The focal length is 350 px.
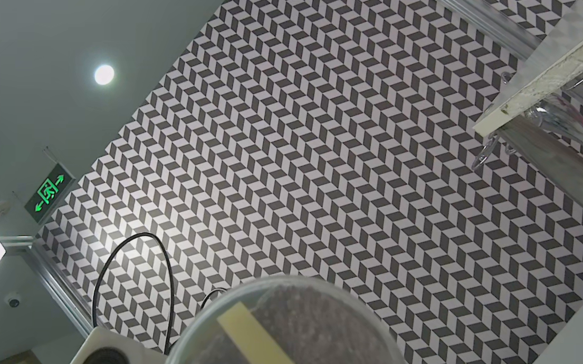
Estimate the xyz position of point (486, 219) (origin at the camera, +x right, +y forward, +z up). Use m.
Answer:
(0.360, 0.686, -0.066)

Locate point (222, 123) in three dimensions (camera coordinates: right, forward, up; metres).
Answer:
(-0.150, 0.762, 0.118)

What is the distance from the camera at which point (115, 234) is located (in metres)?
0.74

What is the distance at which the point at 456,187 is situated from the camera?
0.70 metres

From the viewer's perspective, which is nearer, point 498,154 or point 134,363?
point 134,363

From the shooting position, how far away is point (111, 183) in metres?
0.76

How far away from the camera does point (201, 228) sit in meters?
0.73

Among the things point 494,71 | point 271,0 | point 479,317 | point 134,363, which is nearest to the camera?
point 134,363

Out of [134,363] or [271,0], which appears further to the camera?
[271,0]

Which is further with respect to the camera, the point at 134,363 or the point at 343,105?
the point at 343,105

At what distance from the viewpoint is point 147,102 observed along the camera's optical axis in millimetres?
787

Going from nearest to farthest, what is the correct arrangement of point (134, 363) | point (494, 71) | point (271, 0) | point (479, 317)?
point (134, 363) → point (479, 317) → point (494, 71) → point (271, 0)

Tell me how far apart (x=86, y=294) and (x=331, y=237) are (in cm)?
51.8

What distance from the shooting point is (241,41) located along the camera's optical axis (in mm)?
792

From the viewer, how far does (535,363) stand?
599mm

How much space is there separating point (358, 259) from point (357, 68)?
14.41 inches

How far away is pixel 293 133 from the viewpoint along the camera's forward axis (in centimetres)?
74.5

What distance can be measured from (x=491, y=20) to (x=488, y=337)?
56.0cm

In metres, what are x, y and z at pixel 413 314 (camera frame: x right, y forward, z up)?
(0.223, 0.672, -0.230)

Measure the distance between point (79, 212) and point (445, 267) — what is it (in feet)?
2.51

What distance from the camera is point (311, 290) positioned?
7.8cm

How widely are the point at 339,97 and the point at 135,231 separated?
51.1 centimetres

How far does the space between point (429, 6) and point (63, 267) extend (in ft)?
3.04
